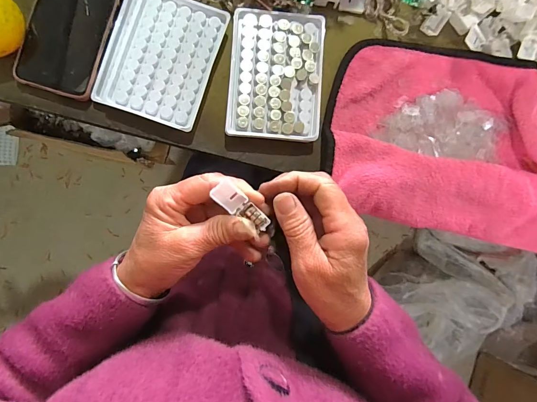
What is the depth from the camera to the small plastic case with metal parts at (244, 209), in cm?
27.1
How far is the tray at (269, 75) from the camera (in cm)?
33.7
